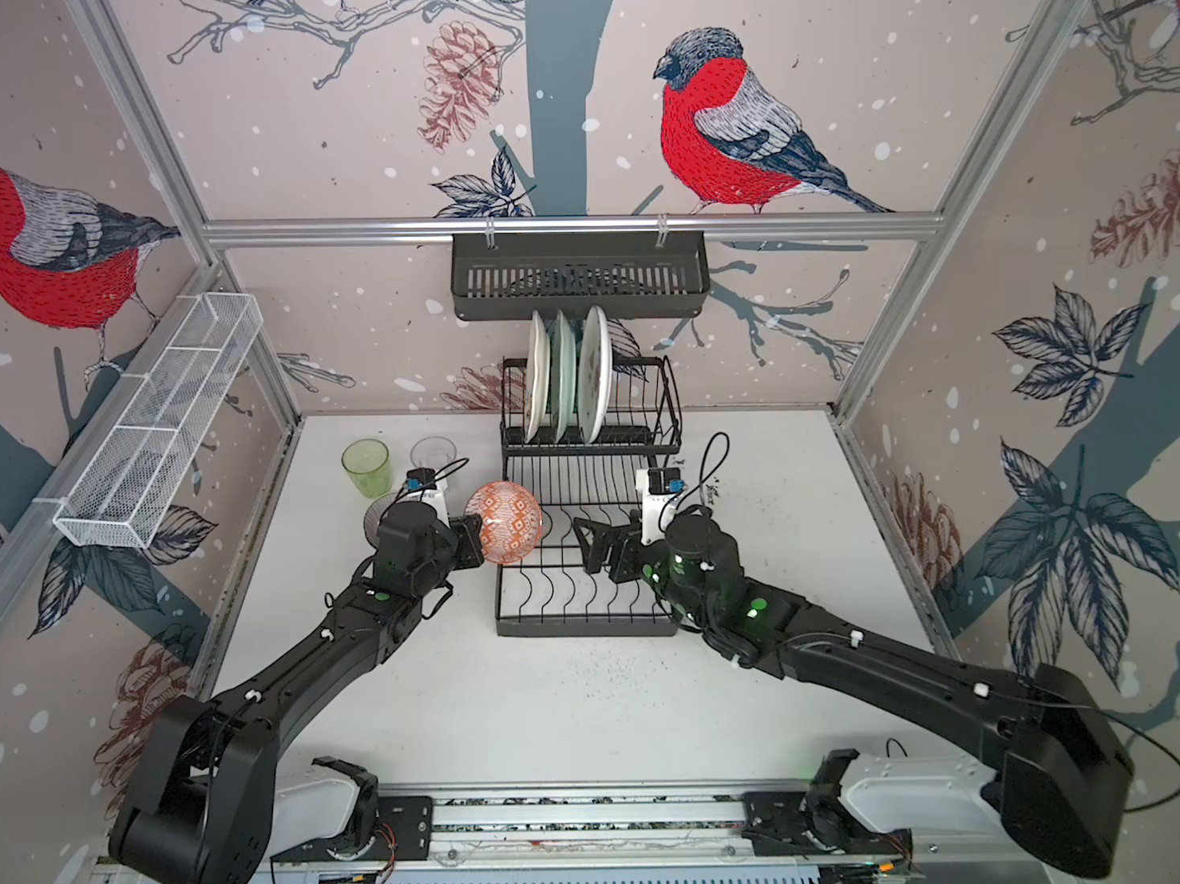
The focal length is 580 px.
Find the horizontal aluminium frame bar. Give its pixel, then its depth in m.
(215, 230), 0.944 m
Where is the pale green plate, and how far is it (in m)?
(563, 357), 0.779 m
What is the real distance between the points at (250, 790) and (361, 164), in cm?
84.9
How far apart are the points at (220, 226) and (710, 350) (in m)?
0.903
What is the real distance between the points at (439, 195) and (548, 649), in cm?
74.2
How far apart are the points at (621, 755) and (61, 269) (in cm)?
95.5
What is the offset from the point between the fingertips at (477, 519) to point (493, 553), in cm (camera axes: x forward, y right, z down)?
-2.8, 2.6, 4.6
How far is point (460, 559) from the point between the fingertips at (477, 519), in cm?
10.5
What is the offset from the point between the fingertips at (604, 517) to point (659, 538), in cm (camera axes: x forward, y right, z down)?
-8.9, 5.5, 1.6
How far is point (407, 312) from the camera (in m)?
1.096
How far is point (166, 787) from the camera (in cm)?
41.9
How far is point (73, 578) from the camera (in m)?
0.712
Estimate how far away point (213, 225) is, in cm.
94.1
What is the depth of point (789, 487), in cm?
111.2
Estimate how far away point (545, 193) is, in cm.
94.2
